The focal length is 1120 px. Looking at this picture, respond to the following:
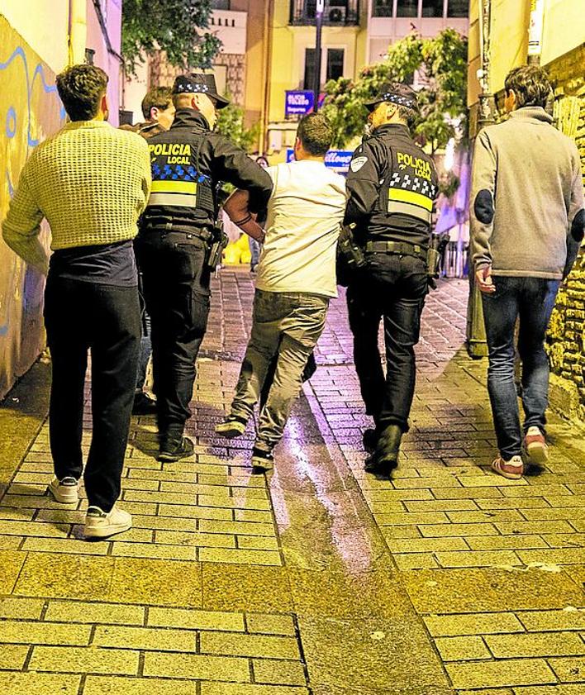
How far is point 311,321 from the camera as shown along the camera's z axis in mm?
6254

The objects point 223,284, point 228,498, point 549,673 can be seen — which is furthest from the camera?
point 223,284

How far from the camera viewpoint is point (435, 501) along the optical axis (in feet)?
19.2

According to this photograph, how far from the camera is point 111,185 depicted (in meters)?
4.75

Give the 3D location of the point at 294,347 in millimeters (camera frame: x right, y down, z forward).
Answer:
(12, 0, 6301)

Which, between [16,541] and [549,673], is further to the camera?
[16,541]

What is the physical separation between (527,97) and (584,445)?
7.62 ft

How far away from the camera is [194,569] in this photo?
4625 mm

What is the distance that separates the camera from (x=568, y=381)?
26.6ft

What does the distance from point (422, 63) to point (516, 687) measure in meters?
23.3

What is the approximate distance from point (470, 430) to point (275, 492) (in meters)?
2.06

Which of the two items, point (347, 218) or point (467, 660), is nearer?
point (467, 660)

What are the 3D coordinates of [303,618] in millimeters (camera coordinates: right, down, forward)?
(42, 1024, 4227)

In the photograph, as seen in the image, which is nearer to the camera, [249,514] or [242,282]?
[249,514]

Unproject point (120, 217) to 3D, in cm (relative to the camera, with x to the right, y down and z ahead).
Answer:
(-74, -55, 478)

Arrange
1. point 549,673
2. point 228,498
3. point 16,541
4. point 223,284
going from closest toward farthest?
point 549,673 → point 16,541 → point 228,498 → point 223,284

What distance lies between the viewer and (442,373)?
975 cm

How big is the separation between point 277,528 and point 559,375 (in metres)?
3.74

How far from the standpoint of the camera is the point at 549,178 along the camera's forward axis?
612 centimetres

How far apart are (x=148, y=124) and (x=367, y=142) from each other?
5.97ft

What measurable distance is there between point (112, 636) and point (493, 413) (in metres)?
3.10

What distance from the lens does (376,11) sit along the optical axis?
41.2m

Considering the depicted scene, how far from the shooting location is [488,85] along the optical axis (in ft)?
34.4
